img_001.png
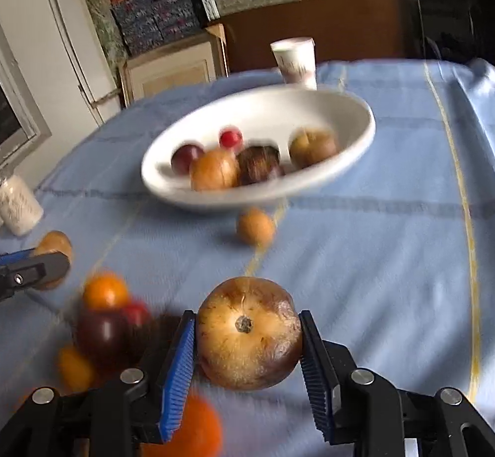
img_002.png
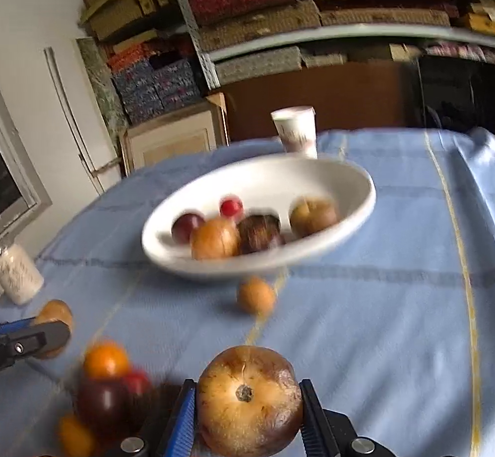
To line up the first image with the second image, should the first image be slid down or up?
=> down
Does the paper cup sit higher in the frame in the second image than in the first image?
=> no
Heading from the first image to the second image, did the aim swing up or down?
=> up
